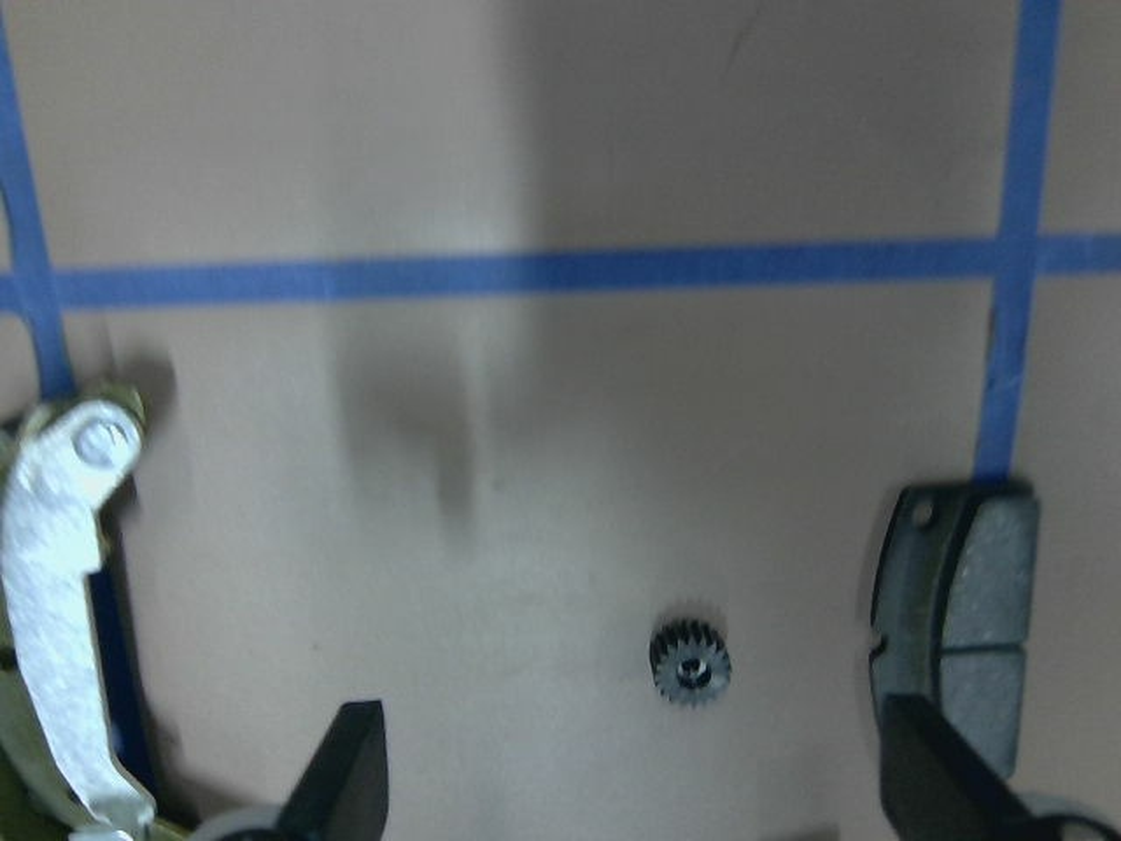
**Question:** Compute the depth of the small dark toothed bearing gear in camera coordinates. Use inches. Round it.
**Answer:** 9

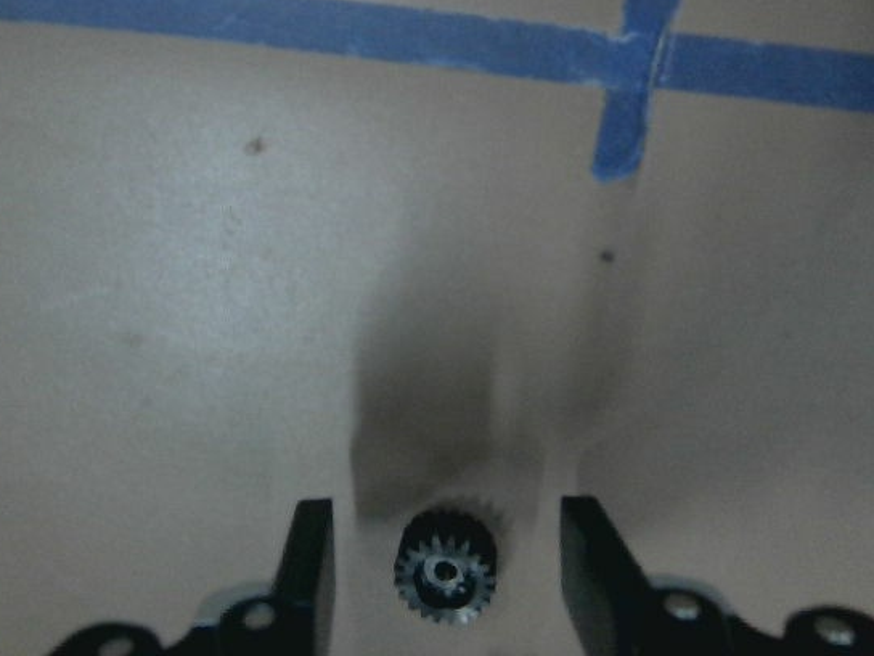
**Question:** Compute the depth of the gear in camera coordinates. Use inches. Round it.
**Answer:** 6

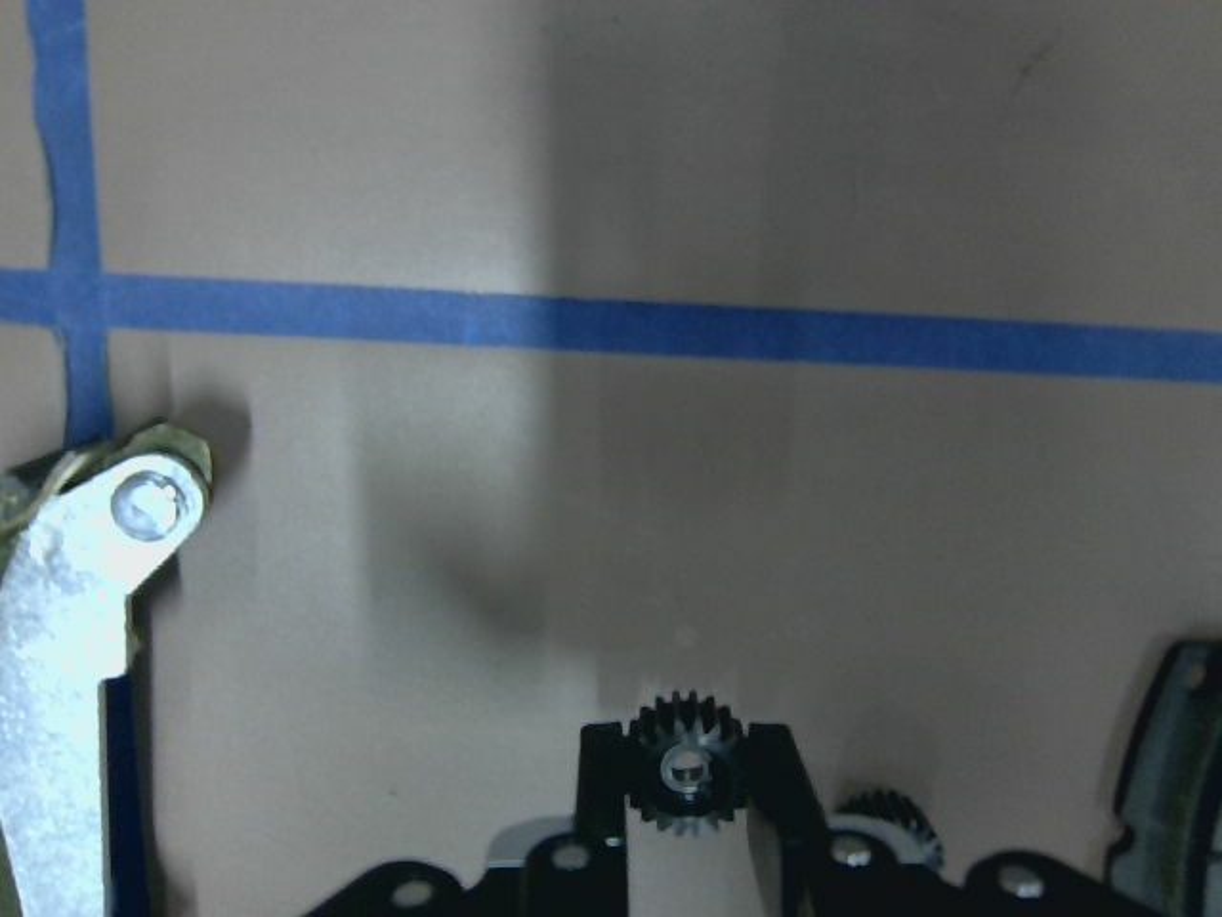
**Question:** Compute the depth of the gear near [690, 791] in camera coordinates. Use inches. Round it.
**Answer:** 5

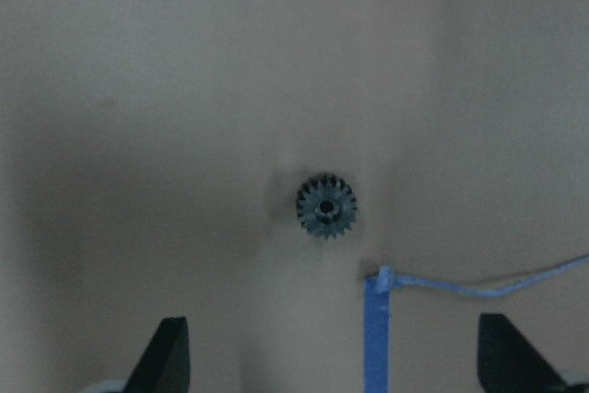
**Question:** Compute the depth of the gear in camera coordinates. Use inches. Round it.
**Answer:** 7

